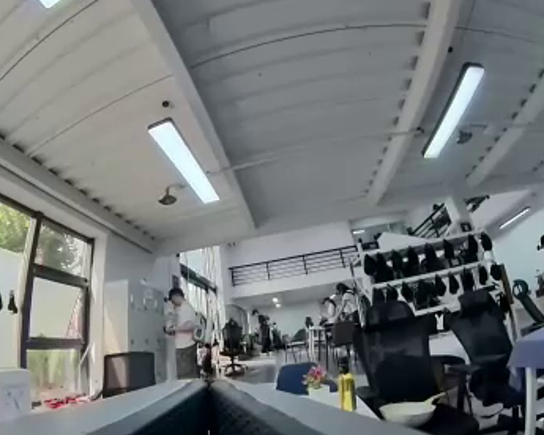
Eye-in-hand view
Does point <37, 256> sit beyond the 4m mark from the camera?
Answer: No.
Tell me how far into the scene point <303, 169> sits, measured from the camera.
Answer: It's about 3.12m away.
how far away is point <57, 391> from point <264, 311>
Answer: Best guess: 4.58m.
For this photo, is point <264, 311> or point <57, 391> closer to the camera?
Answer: Point <57, 391>.
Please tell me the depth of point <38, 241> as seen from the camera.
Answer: About 1.94m from the camera.
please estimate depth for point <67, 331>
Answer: Looks like 1.99m.
